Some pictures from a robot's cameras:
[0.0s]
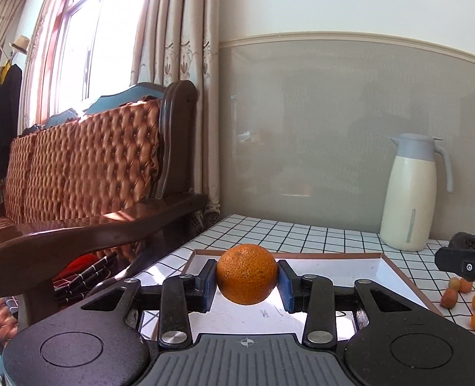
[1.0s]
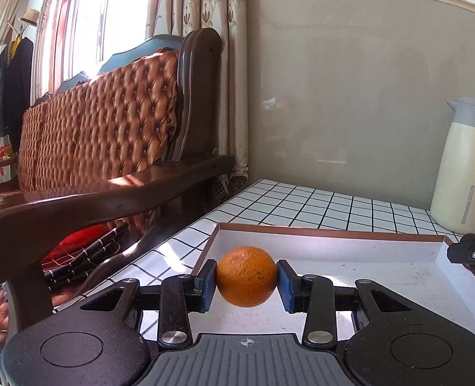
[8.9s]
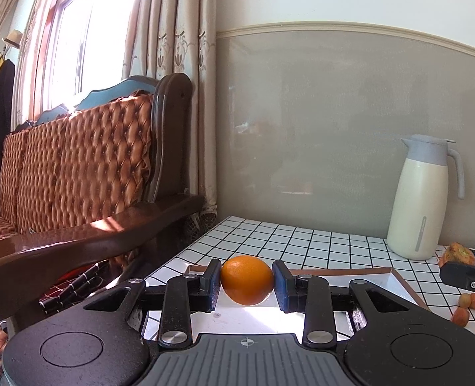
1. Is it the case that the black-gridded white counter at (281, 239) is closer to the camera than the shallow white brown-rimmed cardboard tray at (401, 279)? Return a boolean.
False
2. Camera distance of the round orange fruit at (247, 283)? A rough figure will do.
About 126 millimetres from the camera.
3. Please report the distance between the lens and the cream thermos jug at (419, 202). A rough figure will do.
Around 413 millimetres.
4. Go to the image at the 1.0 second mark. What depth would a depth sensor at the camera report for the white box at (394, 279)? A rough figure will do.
Estimated at 251 millimetres.
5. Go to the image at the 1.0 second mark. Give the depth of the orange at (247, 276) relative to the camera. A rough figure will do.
125 millimetres.
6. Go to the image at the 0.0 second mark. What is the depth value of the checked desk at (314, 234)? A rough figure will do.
Looks like 598 millimetres.
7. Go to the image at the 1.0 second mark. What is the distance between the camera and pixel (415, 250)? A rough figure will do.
About 272 millimetres from the camera.
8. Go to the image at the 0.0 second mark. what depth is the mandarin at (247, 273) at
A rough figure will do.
The depth is 126 millimetres.
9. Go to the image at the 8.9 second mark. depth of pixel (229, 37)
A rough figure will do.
636 millimetres, roughly.
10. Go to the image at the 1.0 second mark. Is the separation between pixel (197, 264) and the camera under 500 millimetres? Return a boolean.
True
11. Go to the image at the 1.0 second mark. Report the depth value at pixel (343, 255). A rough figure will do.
The depth is 291 millimetres.
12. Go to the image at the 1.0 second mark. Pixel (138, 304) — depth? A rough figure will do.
83 millimetres from the camera.
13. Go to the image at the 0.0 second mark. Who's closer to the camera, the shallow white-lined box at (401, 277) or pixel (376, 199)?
Looks like the shallow white-lined box at (401, 277).
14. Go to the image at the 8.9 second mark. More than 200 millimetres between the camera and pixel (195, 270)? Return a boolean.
True
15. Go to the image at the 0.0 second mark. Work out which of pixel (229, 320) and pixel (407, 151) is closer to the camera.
Pixel (229, 320) is closer.
